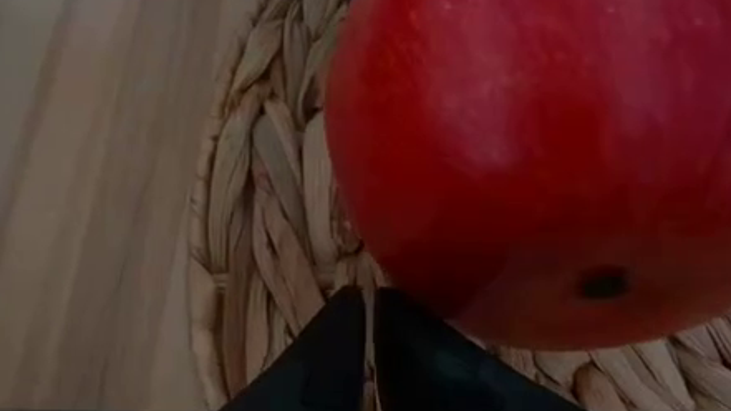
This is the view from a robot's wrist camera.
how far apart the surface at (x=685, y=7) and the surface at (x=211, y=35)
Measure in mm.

137 mm

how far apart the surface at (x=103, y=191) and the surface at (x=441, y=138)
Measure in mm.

111 mm

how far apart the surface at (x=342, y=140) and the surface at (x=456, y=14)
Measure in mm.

28 mm

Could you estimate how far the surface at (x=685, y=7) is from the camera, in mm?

69 mm

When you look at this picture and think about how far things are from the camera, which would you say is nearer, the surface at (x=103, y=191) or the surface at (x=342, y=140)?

The surface at (x=342, y=140)

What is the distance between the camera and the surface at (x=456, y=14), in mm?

75 mm

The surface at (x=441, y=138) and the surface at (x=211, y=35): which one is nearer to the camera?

The surface at (x=441, y=138)

